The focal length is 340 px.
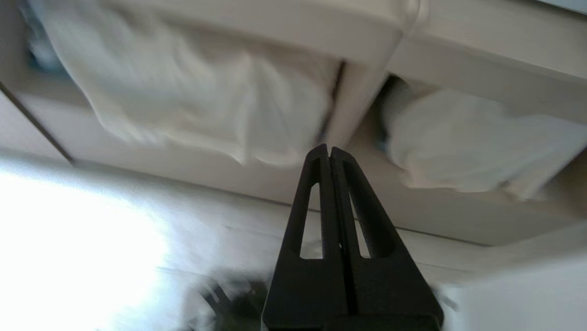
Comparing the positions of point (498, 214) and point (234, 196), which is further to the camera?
point (234, 196)

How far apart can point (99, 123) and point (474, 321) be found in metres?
1.493

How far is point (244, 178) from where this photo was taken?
3.677ft

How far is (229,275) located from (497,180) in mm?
891

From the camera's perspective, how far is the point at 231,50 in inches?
30.73

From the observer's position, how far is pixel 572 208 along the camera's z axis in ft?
3.419

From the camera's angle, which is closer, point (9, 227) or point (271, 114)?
point (271, 114)

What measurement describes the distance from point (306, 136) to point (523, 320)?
105.6 cm

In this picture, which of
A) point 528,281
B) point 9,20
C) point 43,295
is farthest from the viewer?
point 528,281

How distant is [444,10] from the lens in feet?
1.726

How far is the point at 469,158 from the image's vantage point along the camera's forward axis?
90.7cm

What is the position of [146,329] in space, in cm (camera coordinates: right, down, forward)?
(-44.5, 49.9, 101.6)

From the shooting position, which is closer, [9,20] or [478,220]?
[9,20]

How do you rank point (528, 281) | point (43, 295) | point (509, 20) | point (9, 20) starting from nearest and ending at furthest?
point (509, 20), point (9, 20), point (43, 295), point (528, 281)

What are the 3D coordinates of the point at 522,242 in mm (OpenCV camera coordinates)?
(873, 292, 1238)

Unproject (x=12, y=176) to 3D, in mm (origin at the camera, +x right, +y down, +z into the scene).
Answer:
(-965, 37, 1166)

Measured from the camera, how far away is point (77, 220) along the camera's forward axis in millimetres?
1131

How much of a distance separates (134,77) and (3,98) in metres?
0.333

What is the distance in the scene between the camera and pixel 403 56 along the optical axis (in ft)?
1.833

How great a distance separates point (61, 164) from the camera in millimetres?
1209

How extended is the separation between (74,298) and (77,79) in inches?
26.13

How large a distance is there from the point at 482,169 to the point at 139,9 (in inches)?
38.13

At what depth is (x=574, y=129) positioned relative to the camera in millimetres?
786
